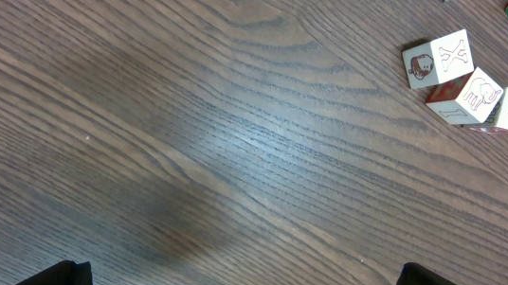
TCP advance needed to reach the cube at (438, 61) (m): 0.157
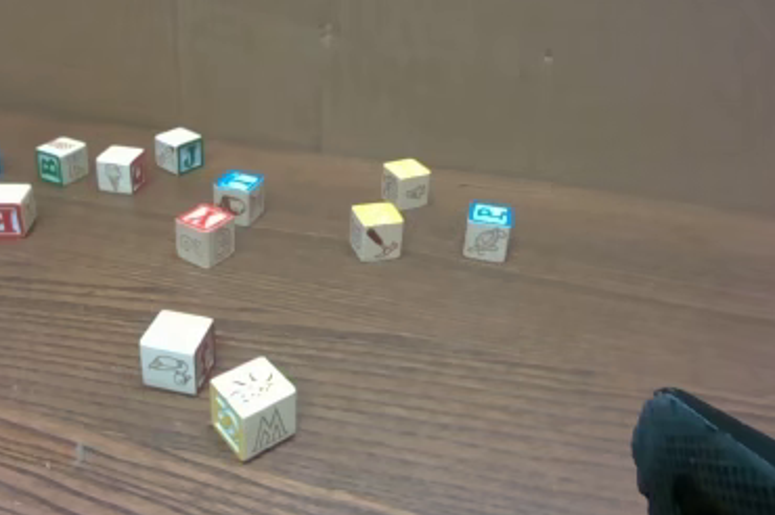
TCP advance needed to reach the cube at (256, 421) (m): 0.163
